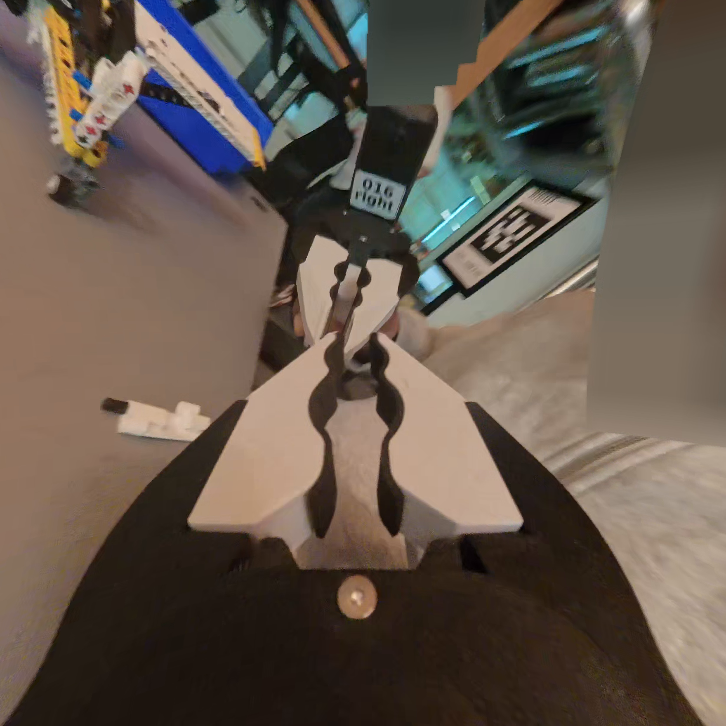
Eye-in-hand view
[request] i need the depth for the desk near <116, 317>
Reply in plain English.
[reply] The desk near <116, 317> sits 17.6 cm from the camera.
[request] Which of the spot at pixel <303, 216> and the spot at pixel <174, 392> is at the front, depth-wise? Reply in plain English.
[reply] Of the spot at pixel <174, 392> and the spot at pixel <303, 216>, the one nearer the lens is the spot at pixel <174, 392>.
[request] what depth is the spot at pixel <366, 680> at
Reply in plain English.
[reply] The spot at pixel <366, 680> has a depth from the camera of 4.1 cm.
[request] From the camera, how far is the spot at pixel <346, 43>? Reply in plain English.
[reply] The photo places the spot at pixel <346, 43> at a depth of 137.7 cm.
